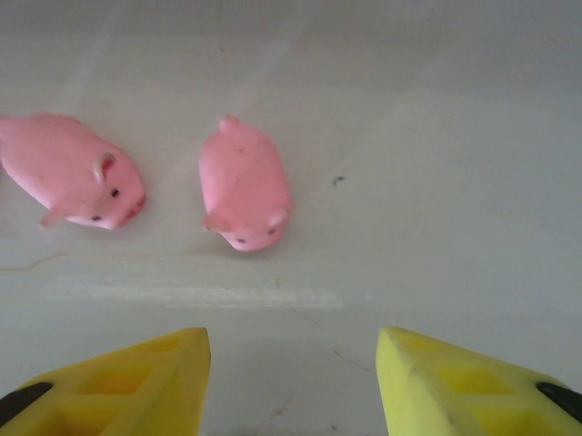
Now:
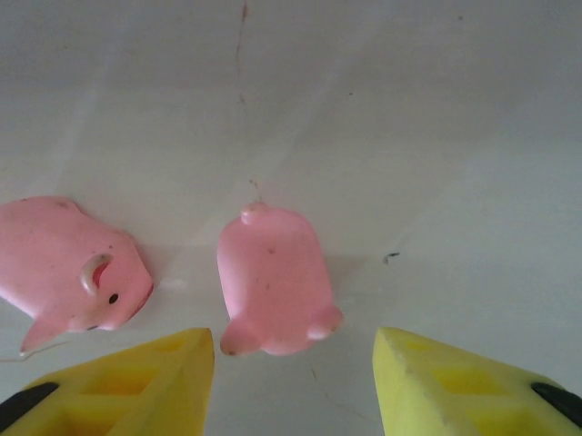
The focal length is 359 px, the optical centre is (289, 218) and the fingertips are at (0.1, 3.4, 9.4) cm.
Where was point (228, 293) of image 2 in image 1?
[207, 189]
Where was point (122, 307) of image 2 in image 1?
[121, 205]
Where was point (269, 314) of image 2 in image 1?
[239, 202]
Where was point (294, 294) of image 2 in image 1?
[258, 187]
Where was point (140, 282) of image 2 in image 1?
[136, 189]
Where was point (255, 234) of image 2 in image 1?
[230, 138]
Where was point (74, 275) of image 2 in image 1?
[86, 168]
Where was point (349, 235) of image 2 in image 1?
[305, 160]
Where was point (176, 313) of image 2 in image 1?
[164, 227]
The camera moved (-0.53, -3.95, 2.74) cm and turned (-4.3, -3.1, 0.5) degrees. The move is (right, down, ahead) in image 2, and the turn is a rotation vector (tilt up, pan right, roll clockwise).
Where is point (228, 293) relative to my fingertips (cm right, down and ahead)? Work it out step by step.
Match in image 1: (207, 189)
Lens distortion: small
Corrected for the turn = (207, 189) rotated by (4.3, 3.1, -0.5) degrees = (226, 163)
Shift in y = 163 - 293 = -130 px
Pixels from centre = 163 - 218 = -55 px
Depth = (focal length * move down - pixels from centre * move ahead) / shift = (359 * (-3.95) - (-55) * 2.74) / (-130) = (-1418.05 - (-150.7)) / (-130) = -1267.35 / (-130) = 9.7 cm
Right of the camera = (x - centre x) * depth / focal length = (228 - 289) * 9.7 / 359 = -1.6 cm
Down from the camera = (y - centre y) * depth / focal length = (293 - 218) * 9.7 / 359 = 2.0 cm
Offset = (right, down, depth) - fingertips = (-1.6, 2.0, 9.7) - (0.1, 3.4, 9.4) = (-1.7, -1.4, 0.3) cm
If I closed now, would that point be between the fingertips? maybe
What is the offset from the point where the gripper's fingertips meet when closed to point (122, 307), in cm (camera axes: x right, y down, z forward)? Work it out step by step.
Match in image 1: (121, 205)
Lens distortion: small
Corrected for the turn = (121, 205) rotated by (4.3, 3.1, -0.5) degrees = (143, 180)
Shift in y = 180 - 307 = -127 px
Pixels from centre = 180 - 218 = -38 px
Depth = (focal length * move down - pixels from centre * move ahead) / shift = (359 * (-3.95) - (-38) * 2.74) / (-127) = (-1418.05 - (-104.12)) / (-127) = -1313.93 / (-127) = 10.3 cm
Right of the camera = (x - centre x) * depth / focal length = (122 - 289) * 10.3 / 359 = -4.8 cm
Down from the camera = (y - centre y) * depth / focal length = (307 - 218) * 10.3 / 359 = 2.6 cm
Offset = (right, down, depth) - fingertips = (-4.8, 2.6, 10.3) - (0.1, 3.4, 9.4) = (-4.9, -0.8, 0.9) cm
If I closed now, would that point be between the fingertips? no
